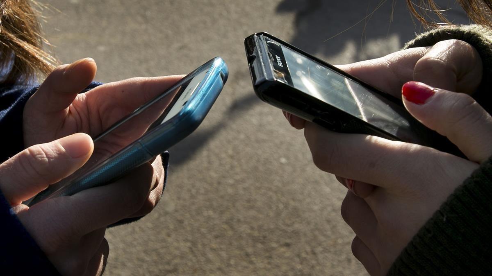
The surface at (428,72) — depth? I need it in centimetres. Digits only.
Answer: 42
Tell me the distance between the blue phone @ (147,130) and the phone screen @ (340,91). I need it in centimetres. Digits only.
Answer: 11
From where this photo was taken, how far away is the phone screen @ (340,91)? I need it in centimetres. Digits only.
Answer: 41
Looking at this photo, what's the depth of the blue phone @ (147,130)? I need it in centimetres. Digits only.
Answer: 37
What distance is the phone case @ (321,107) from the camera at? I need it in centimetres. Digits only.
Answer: 38
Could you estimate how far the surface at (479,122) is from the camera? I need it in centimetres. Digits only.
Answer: 36
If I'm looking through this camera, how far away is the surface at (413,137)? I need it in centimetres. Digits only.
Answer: 42
